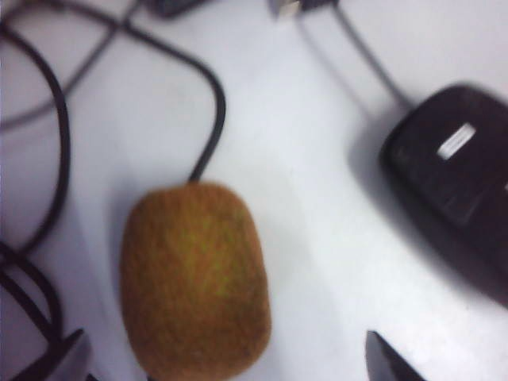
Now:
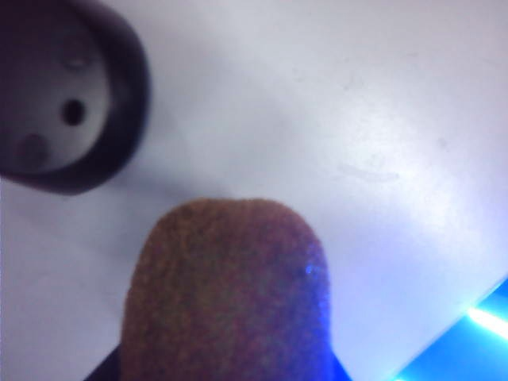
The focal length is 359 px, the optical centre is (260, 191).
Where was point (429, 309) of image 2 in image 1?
out of view
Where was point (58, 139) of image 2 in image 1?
out of view
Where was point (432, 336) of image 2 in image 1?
out of view
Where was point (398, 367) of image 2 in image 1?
out of view
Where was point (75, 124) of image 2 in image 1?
out of view
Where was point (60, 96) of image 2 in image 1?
out of view
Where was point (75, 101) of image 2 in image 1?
out of view
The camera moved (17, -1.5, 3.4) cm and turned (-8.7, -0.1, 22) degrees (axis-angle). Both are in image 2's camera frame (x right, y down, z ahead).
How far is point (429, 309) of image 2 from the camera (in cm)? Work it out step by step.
Same point in image 1: out of view, so can't triangulate
Depth ≈ 13.2 cm
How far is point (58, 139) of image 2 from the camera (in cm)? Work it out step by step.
Same point in image 1: out of view, so can't triangulate
Depth ≈ 8.5 cm
